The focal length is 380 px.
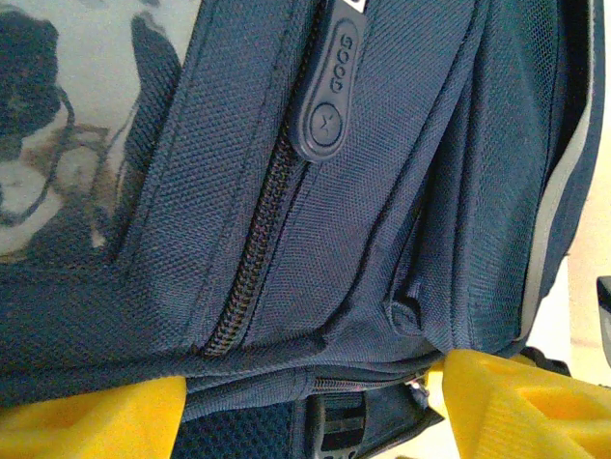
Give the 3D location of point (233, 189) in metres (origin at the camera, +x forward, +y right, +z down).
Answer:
(0.079, -0.015, -0.008)

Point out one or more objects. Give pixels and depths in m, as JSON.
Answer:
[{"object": "closed zipper", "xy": [248, 264], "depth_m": 0.088}]

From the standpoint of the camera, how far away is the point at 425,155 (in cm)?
11.0

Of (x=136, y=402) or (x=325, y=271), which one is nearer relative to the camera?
(x=136, y=402)

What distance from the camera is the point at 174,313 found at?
0.079m

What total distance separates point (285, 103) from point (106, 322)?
2.22 inches

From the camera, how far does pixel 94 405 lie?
0.066 m

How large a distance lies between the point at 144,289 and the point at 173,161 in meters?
0.026

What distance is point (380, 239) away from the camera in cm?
11.3

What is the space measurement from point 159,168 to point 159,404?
1.88 inches

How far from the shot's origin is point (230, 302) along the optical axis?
0.288 ft

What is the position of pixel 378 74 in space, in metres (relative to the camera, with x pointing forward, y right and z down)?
(0.091, 0.018, -0.037)

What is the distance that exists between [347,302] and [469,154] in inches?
2.32

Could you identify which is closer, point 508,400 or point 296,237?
point 508,400

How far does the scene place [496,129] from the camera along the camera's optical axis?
0.119 metres

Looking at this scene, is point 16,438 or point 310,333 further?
point 310,333

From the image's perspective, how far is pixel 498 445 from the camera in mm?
69

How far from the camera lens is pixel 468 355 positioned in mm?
85
